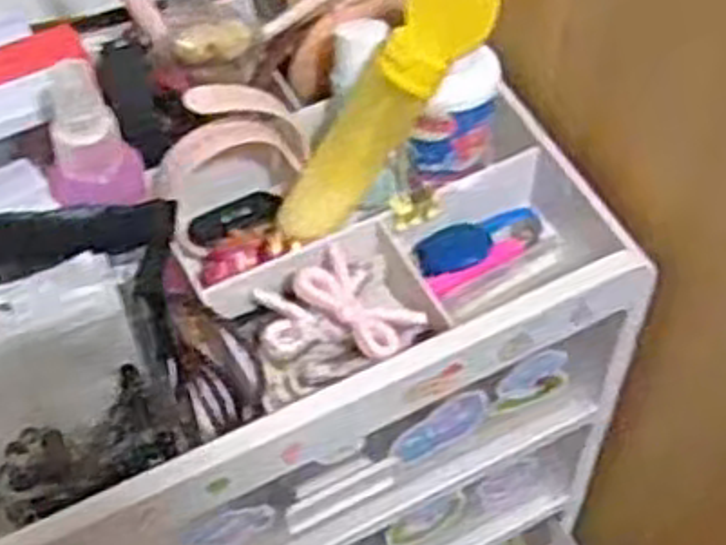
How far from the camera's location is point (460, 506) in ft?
1.72

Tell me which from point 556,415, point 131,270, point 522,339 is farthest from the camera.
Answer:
point 556,415

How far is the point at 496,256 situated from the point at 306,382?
3.67 inches

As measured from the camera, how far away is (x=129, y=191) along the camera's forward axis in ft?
1.34

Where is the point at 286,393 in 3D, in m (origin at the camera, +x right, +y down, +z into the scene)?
(-0.028, 0.044, 0.421)

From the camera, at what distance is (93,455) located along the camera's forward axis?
377mm

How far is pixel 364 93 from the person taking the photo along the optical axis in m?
0.45

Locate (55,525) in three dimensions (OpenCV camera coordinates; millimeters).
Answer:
(-99, 82, 363)

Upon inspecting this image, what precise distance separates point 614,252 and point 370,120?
0.345ft

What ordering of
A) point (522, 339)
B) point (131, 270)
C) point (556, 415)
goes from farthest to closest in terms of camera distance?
1. point (556, 415)
2. point (522, 339)
3. point (131, 270)

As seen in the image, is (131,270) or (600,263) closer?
(131,270)

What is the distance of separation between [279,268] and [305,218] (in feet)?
0.09

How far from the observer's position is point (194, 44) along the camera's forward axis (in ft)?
1.46

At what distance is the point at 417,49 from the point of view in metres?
0.42

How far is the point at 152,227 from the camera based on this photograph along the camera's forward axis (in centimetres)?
35.6

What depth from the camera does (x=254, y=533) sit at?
434 mm

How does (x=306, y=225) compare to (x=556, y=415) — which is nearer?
(x=306, y=225)

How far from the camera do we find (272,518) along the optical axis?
1.429ft

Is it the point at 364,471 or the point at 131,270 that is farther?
the point at 364,471

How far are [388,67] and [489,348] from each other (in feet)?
0.36

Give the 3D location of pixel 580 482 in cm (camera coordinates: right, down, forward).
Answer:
(10.4, 10.1, 56.2)

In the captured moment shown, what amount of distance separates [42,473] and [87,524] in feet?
0.07

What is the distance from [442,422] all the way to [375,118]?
0.12m
